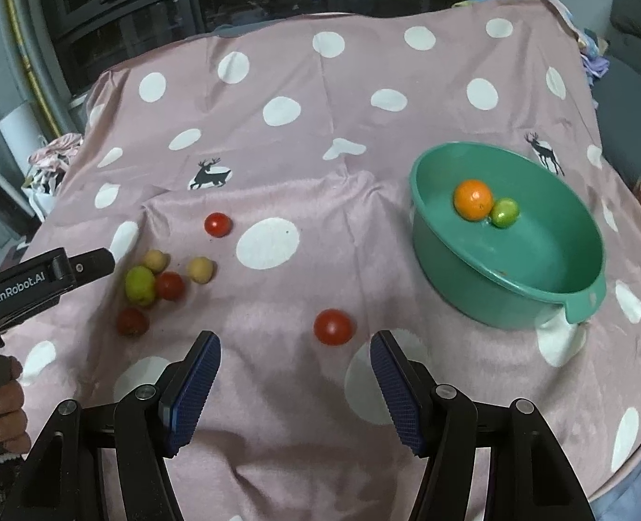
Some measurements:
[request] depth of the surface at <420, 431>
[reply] Looks like 6 cm.
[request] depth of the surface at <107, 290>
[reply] Looks like 23 cm.
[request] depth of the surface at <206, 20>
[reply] Looks like 79 cm.
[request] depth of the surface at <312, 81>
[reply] Looks like 47 cm.
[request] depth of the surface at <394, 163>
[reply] Looks like 37 cm.
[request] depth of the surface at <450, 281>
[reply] Looks like 20 cm.
